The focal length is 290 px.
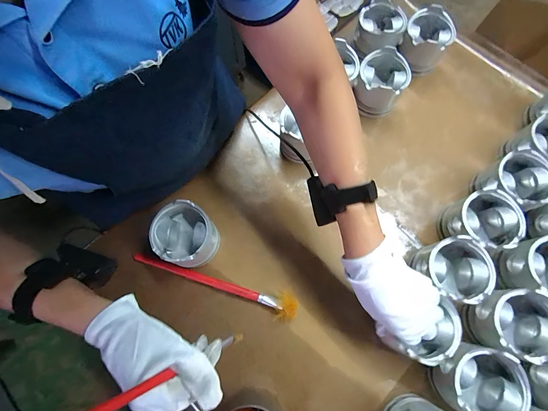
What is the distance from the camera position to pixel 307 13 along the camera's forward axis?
277mm

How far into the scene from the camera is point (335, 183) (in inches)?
13.49

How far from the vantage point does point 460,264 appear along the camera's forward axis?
455 millimetres

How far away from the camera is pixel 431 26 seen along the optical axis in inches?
22.74

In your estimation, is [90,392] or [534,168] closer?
[534,168]

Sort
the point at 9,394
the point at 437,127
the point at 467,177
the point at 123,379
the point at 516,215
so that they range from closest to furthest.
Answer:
1. the point at 123,379
2. the point at 516,215
3. the point at 467,177
4. the point at 437,127
5. the point at 9,394

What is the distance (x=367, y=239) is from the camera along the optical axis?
0.34 m

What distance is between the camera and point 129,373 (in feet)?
0.88

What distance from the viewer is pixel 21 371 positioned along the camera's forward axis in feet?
4.06

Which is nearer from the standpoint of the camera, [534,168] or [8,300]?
[8,300]

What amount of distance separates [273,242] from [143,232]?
9.16 inches

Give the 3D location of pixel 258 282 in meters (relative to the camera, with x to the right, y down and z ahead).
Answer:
(-0.025, 0.129, 0.483)

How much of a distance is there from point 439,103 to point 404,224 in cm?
29.1

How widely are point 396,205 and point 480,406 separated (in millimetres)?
315

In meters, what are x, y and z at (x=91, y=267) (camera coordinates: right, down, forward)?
(-0.233, 0.079, 0.370)

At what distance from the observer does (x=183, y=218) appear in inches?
19.32

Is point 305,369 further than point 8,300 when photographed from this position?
Yes

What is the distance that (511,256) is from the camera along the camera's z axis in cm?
44.4

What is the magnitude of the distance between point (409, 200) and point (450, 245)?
0.10m

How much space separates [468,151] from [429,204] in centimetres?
13.6

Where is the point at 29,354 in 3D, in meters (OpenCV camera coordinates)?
(-1.114, 0.679, 1.316)

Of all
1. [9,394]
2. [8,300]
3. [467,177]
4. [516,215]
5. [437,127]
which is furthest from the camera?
[9,394]

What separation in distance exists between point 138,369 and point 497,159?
0.64m
